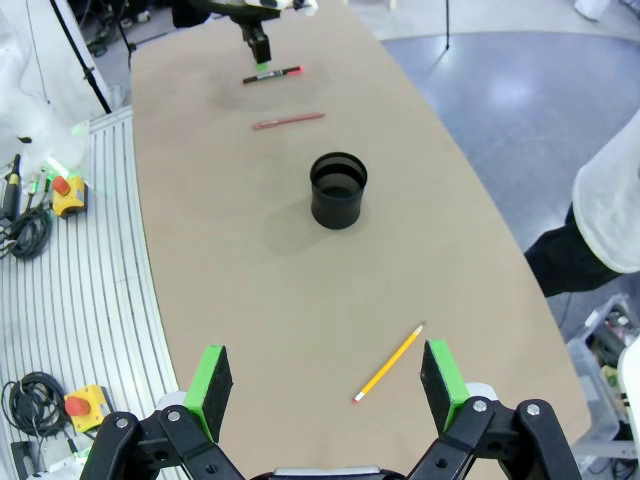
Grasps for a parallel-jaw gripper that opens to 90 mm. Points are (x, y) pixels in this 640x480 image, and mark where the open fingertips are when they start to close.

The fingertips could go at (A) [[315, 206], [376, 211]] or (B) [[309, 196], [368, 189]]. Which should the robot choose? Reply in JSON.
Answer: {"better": "B", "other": "slips"}

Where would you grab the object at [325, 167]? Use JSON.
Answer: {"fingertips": [[308, 182], [366, 194]]}

